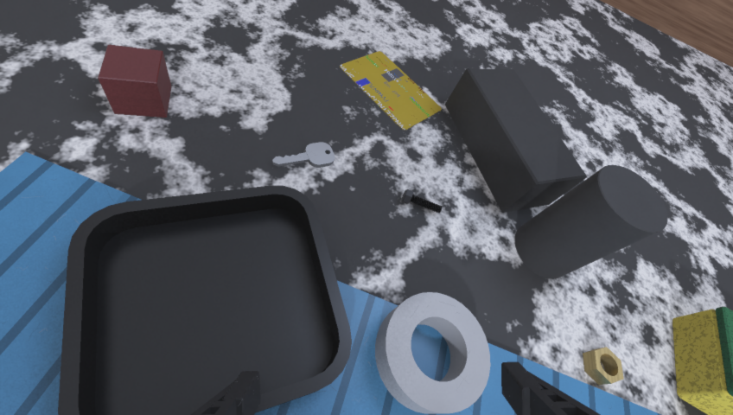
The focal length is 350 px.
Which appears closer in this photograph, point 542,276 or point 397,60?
point 542,276

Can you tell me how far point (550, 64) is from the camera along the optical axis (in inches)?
16.35

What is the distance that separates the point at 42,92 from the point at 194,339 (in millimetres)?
189

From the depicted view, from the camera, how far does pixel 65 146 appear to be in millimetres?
205

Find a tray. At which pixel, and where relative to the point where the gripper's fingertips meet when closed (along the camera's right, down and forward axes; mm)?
[199, 303], offset (-91, -22, 35)

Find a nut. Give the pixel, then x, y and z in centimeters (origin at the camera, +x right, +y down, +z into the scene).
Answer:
(608, 363), at (15.7, 10.1, 22.5)

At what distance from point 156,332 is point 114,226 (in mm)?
58

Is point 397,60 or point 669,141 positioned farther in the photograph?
point 669,141

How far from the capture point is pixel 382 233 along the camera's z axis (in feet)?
0.766

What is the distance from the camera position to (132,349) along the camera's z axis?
0.523ft

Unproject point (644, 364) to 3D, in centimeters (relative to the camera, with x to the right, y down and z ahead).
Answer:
(19.0, 10.7, 23.7)

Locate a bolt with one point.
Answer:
(420, 201)

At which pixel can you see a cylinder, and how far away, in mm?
[590, 222], 202 mm

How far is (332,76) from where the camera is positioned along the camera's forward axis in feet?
0.983

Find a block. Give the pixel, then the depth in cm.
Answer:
(512,140), 25.3 cm

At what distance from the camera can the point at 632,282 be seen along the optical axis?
0.895ft

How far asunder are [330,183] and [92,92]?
0.167 meters

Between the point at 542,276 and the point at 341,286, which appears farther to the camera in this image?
the point at 542,276

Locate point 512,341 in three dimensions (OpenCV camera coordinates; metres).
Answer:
(0.092, 0.084, 0.219)

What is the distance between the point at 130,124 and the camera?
22.4cm

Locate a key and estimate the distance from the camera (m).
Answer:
[309, 156], 0.245 m

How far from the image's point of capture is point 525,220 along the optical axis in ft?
0.904

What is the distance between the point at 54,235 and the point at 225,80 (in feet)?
0.493
